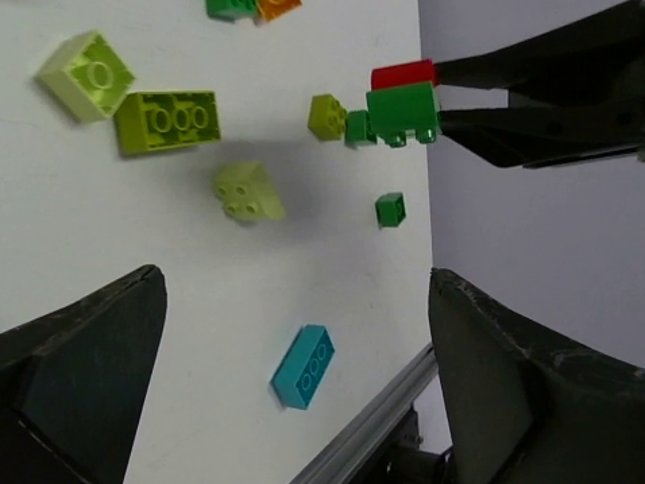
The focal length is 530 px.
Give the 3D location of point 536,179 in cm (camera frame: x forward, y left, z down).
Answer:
(76.7, -31.0, -9.0)

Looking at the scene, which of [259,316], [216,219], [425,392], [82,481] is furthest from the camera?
[425,392]

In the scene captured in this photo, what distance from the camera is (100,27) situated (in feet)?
0.92

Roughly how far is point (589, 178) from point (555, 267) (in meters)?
0.14

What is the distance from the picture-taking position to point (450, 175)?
820 mm

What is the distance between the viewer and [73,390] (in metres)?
0.10

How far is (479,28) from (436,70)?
54.4cm

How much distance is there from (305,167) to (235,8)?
0.16 m

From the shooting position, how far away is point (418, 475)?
584 millimetres

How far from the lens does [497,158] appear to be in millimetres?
331

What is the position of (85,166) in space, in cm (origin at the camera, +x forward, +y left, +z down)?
(27.3, 12.4, -4.0)

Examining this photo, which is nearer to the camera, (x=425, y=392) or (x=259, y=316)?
(x=259, y=316)

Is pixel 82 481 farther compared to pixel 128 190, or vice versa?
pixel 128 190

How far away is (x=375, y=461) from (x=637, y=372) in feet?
1.83

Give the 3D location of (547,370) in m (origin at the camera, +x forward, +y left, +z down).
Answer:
(0.078, -0.033, 0.018)

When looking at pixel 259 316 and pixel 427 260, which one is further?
pixel 427 260

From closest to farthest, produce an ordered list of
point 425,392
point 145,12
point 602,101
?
point 602,101
point 145,12
point 425,392

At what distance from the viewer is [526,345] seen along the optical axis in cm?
9.0

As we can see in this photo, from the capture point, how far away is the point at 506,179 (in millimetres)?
785

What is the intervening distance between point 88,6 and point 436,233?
0.66 m

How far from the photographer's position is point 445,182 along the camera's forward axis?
2.708ft

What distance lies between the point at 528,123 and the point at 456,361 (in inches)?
8.04

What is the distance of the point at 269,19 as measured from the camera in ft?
1.30
